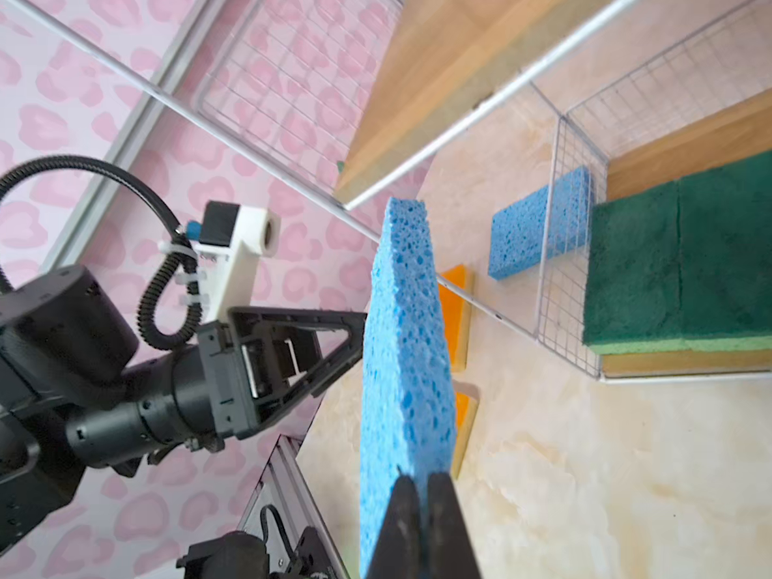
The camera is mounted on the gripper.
1. I'd like to know the width of the dark green sponge at column 633, row 250.
6 centimeters.
2. how long is the dark green sponge at column 633, row 250
12 centimeters.
3. Estimate depth: the blue sponge at column 520, row 220.
47 centimeters.
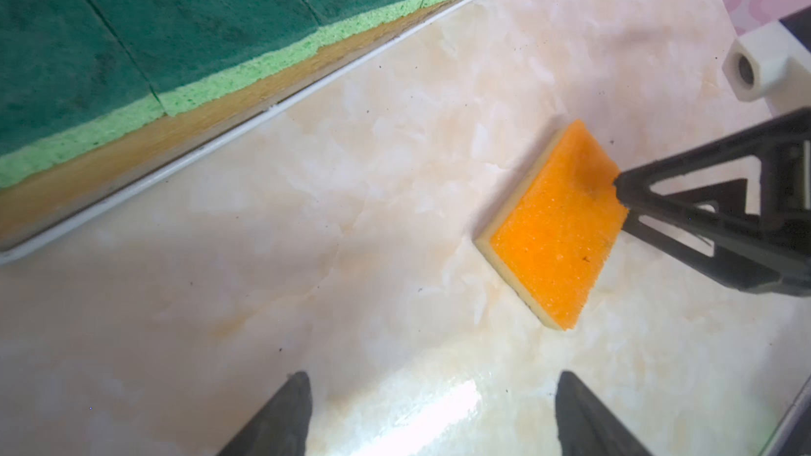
4. I'd like to know the width of the orange-topped sponge.
7 centimeters.
5. Estimate depth: the orange-topped sponge.
20 centimeters.
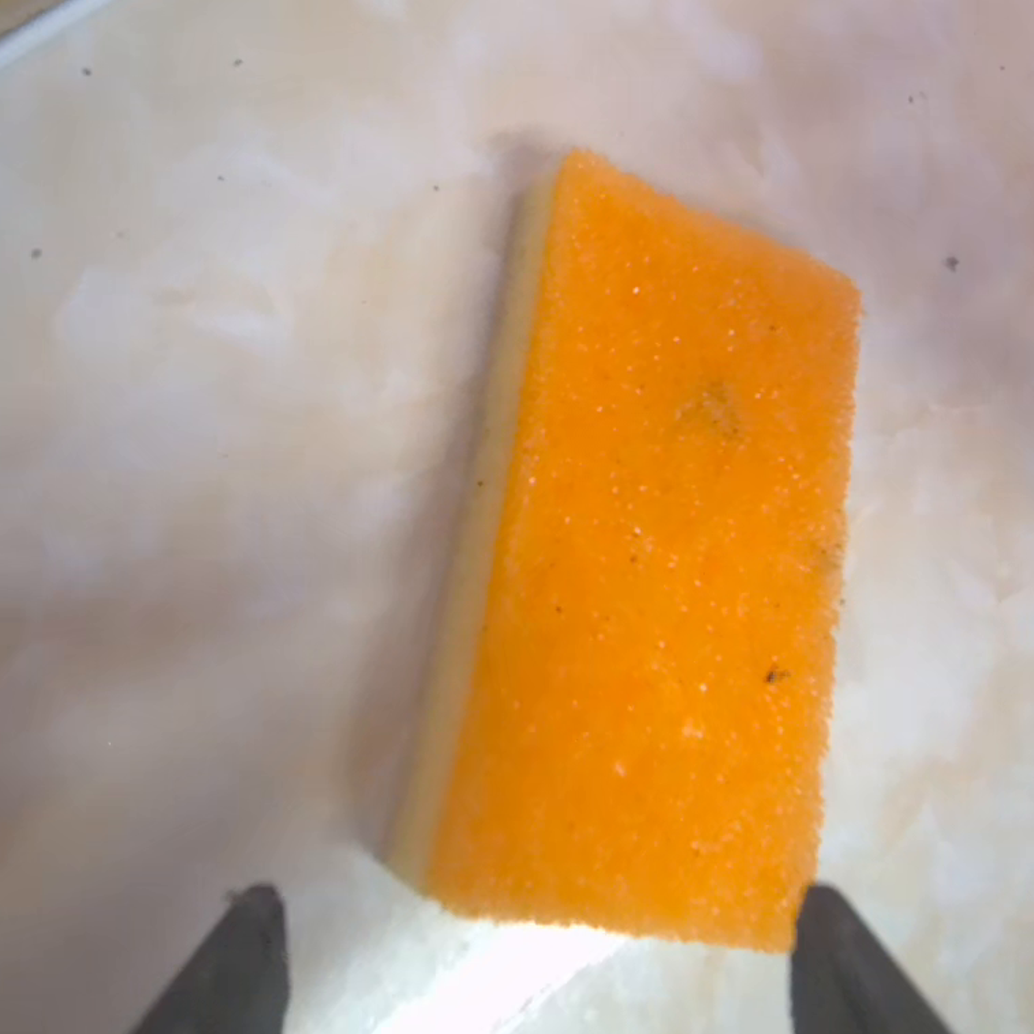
6. Estimate depth: the orange-topped sponge.
14 centimeters.
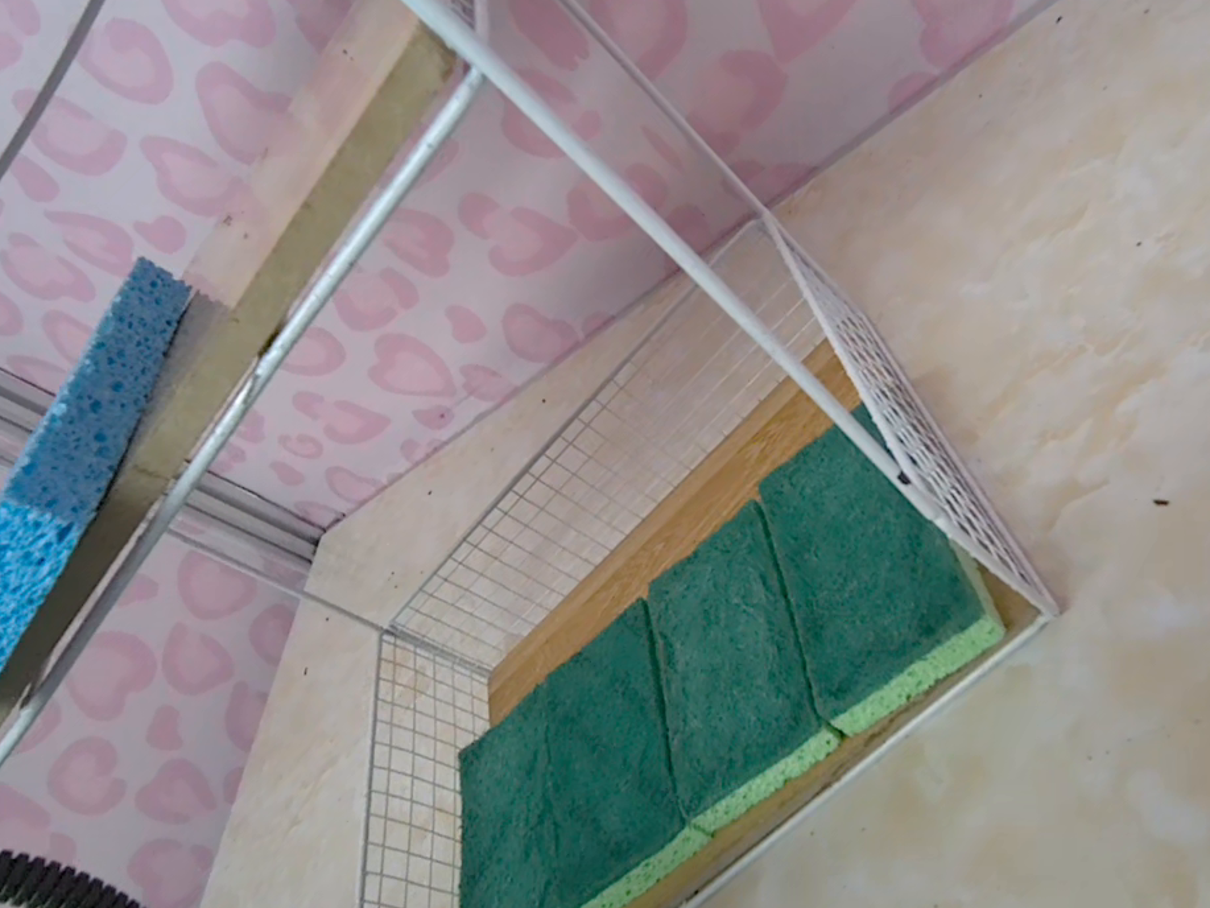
7. Estimate depth: the green sponge at column 747, row 734.
34 centimeters.
